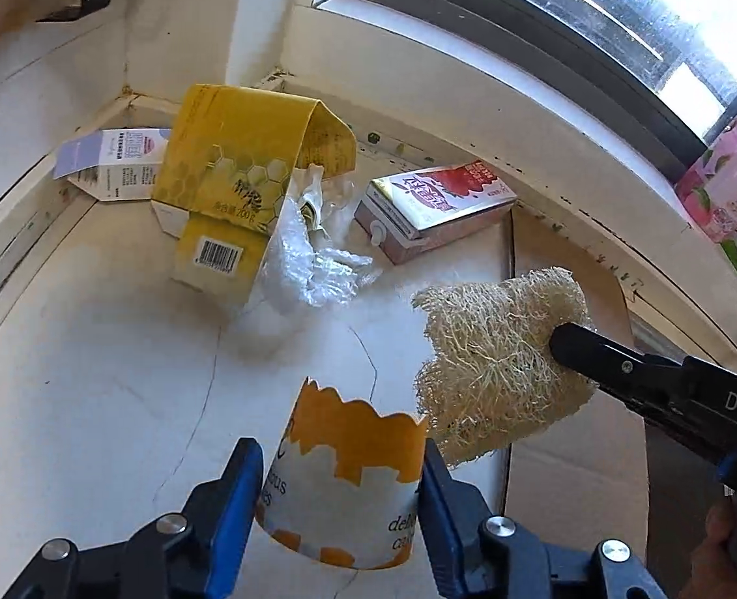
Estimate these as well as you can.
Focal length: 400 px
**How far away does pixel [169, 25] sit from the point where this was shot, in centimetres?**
around 20.3cm

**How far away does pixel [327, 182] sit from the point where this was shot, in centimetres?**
around 29.5cm

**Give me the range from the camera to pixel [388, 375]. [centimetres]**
around 22.9cm

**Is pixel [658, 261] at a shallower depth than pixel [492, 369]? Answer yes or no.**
no

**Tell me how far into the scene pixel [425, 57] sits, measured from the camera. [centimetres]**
around 29.6cm

